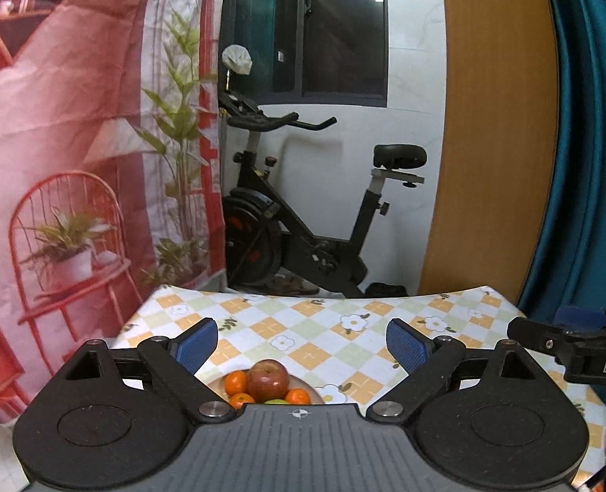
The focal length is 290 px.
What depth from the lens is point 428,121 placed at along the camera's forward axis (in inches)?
44.33

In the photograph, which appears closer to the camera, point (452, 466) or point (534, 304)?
point (452, 466)

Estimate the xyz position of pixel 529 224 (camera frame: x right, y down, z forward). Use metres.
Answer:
(0.581, -0.058, 0.590)

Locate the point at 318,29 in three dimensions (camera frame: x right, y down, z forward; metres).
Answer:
(0.084, -1.168, 1.273)

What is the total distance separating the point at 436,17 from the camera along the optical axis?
0.902 m

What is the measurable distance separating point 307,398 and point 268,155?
53.37 inches

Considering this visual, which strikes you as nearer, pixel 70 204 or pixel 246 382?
pixel 246 382

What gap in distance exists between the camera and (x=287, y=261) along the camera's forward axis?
1.372 metres

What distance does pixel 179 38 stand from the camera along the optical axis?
79.7 centimetres

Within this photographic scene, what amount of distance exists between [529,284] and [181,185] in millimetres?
1199

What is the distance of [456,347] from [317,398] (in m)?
0.335

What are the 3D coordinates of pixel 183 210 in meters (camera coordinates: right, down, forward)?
(-0.458, -0.138, 1.066)

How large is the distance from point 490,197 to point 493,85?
284 millimetres

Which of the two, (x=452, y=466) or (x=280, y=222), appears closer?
(x=452, y=466)

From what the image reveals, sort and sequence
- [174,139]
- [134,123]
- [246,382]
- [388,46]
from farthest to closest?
[388,46]
[174,139]
[134,123]
[246,382]

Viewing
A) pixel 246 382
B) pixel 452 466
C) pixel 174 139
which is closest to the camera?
pixel 452 466

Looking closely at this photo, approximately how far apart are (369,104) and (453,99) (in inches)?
27.69

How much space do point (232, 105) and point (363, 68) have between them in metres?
0.672

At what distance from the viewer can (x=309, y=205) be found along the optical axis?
1512 mm

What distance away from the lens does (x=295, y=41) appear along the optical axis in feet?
4.457

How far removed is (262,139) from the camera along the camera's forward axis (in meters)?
1.498

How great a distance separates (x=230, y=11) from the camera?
1.392 m

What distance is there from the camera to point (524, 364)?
0.220ft
